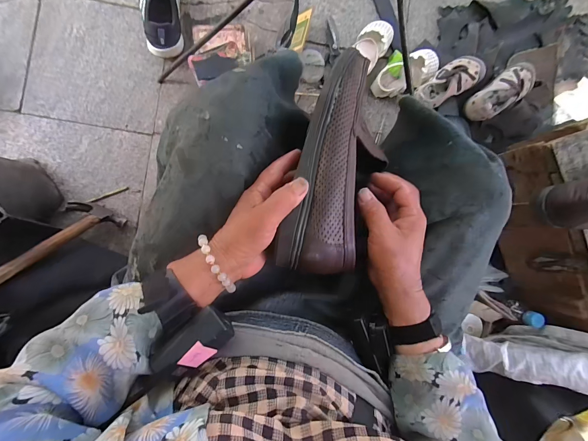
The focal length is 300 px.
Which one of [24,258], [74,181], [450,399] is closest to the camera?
[450,399]

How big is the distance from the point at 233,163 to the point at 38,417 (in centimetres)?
25.0

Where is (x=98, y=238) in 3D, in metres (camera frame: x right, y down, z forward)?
(-0.442, 0.040, 0.677)

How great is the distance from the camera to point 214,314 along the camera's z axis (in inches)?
10.43

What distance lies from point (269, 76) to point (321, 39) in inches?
20.03

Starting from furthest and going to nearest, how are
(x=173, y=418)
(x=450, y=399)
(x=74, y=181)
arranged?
(x=74, y=181) > (x=450, y=399) > (x=173, y=418)

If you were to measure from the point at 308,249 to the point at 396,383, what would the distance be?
172 mm

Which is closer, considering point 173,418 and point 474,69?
point 173,418

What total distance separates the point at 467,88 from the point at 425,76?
10.1cm

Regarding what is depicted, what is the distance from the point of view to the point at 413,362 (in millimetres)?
300

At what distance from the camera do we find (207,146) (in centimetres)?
30.8

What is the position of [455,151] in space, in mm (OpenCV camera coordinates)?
(190, -81, 353)

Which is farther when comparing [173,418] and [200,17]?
[200,17]

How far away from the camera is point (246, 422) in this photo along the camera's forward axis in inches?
8.78

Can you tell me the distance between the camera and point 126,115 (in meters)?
0.724

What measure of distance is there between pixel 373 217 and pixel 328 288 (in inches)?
4.38

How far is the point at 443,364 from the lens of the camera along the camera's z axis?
0.963 feet

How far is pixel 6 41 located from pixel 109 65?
0.744 feet

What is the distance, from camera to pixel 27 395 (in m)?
0.217

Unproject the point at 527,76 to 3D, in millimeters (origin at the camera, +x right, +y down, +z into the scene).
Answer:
(547, -338, 703)

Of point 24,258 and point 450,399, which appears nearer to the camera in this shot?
point 450,399

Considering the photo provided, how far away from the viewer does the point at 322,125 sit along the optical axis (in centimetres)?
31.3

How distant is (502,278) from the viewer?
2.222ft
